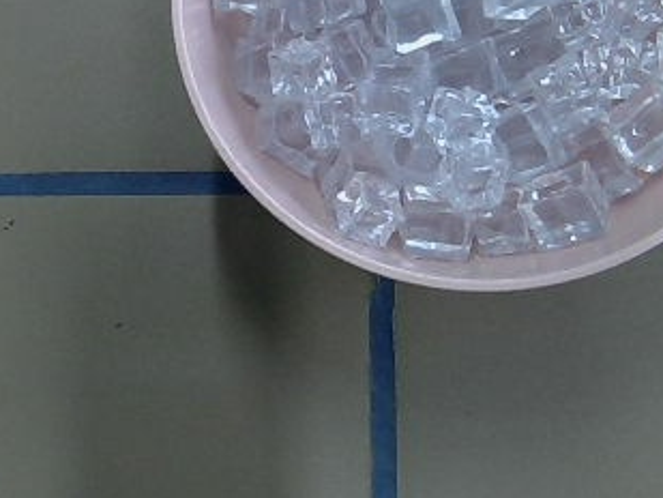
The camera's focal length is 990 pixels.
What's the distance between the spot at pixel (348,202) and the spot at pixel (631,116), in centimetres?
That's roughly 10.3 centimetres.
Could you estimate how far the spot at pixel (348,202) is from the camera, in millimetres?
359 millimetres.
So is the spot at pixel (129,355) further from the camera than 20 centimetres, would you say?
Yes
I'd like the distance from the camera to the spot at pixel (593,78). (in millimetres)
It's roughly 359 millimetres from the lens.
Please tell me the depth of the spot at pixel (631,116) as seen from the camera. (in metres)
That's 0.360 metres.
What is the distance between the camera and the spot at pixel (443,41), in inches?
It's 14.0 inches away.
